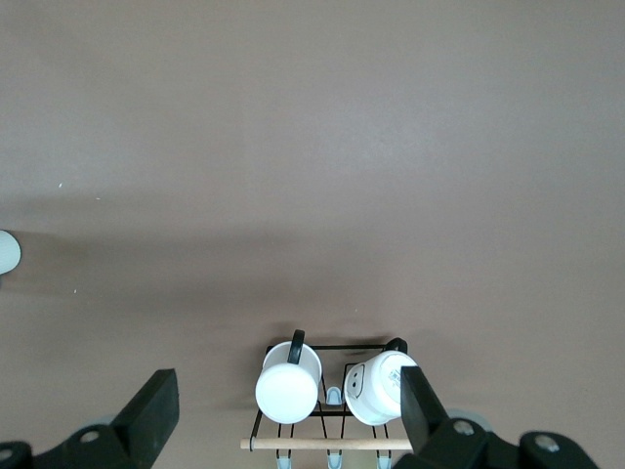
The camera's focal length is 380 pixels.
So how far away from us is the spot at pixel (595, 185) in this picture?

606 mm

Compute the depth difference, the spot at pixel (46, 349) minus the spot at pixel (462, 31).

111 mm

what is distance of the spot at pixel (417, 313) to the camera

651 mm

